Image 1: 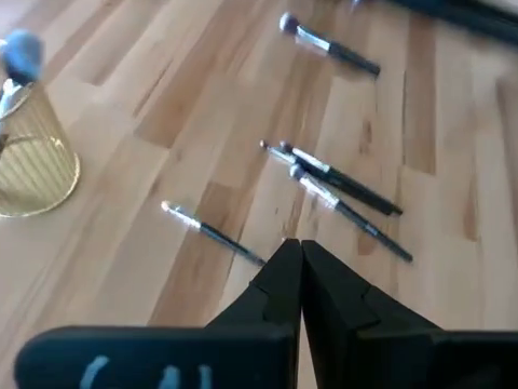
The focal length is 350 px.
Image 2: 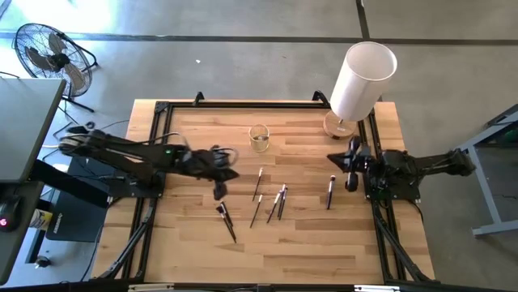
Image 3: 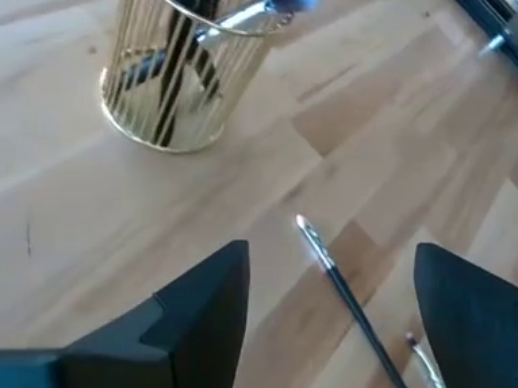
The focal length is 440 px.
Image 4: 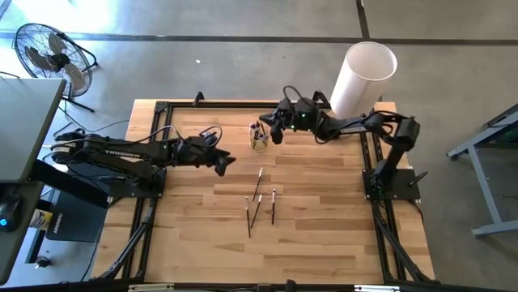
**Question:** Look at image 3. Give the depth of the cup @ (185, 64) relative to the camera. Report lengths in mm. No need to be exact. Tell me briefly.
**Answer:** Somewhere near 211 millimetres.

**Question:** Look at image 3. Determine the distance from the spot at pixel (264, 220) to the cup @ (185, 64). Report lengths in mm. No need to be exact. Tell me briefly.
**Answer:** About 107 millimetres.

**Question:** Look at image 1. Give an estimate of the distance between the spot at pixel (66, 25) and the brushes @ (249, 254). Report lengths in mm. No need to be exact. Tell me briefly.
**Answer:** Straight line: 326 millimetres.

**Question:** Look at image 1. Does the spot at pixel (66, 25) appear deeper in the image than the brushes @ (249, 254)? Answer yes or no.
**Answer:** yes

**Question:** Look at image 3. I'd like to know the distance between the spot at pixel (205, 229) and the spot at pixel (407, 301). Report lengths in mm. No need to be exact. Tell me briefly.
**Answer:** About 148 millimetres, straight-line.

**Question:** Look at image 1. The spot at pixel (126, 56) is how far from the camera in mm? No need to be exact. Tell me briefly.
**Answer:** Approximately 381 millimetres.

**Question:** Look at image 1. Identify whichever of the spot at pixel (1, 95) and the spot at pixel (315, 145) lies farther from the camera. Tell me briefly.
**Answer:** The spot at pixel (315, 145) is deeper.

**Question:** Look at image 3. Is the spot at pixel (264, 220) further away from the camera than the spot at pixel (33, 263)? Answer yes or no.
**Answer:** yes

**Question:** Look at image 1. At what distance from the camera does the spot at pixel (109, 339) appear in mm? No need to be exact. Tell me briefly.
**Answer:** 34 millimetres or so.

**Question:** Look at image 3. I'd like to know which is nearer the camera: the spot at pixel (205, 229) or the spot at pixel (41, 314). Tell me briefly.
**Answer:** The spot at pixel (41, 314) is closest.

